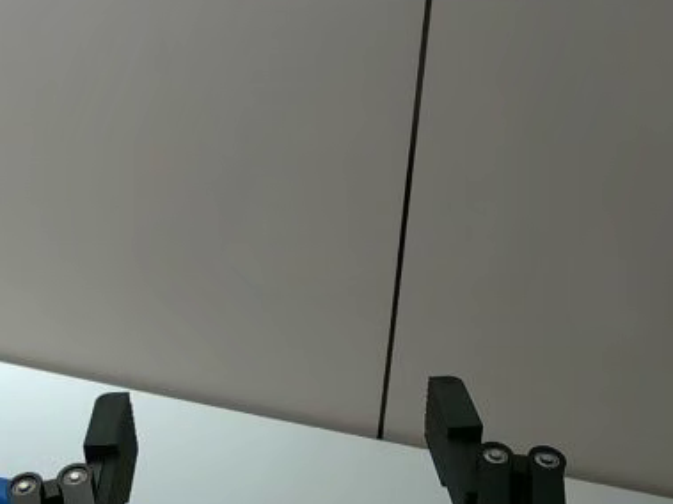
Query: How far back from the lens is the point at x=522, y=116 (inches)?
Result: 19.0
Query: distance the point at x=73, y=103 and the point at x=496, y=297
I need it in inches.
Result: 14.3
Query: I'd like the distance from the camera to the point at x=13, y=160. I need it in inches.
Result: 22.4
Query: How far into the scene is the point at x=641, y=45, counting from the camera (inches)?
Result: 17.9
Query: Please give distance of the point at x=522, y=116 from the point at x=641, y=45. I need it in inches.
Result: 3.2
